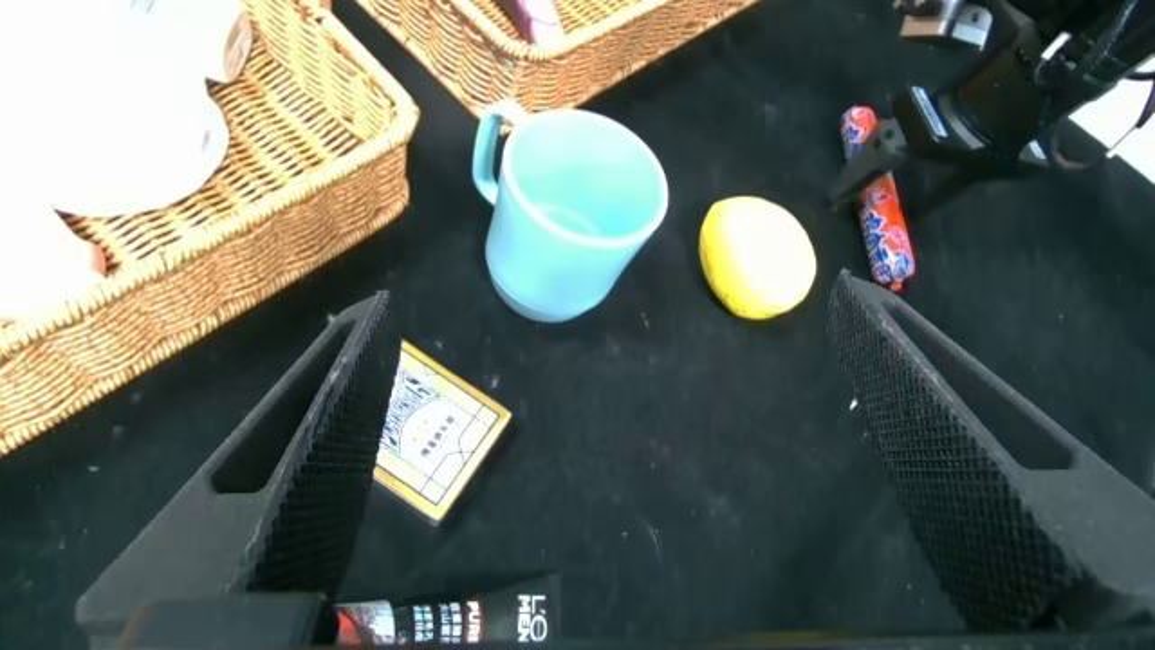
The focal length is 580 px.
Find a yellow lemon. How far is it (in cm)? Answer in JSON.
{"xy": [760, 264], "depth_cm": 34.2}
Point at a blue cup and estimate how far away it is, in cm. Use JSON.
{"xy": [580, 192], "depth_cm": 32.2}
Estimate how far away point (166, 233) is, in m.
0.294
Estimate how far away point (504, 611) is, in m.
0.247
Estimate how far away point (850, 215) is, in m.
0.443
